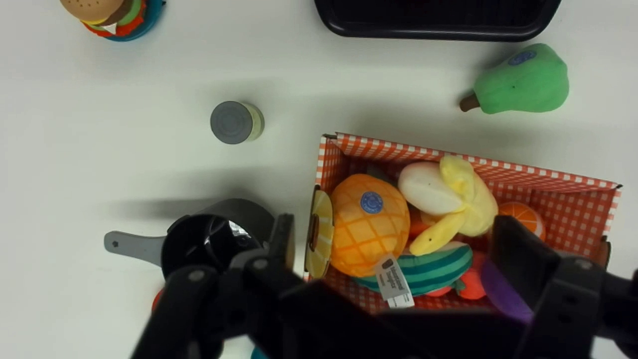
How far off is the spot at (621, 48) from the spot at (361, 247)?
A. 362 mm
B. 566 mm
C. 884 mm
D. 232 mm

A

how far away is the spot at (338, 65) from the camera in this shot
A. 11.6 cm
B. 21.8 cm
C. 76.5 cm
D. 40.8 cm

D

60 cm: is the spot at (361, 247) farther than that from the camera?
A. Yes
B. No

B

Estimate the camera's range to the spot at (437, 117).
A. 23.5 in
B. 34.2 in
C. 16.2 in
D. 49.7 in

C

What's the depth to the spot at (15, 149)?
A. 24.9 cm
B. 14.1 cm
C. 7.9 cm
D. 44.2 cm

D

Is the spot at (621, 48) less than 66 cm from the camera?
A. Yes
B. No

A

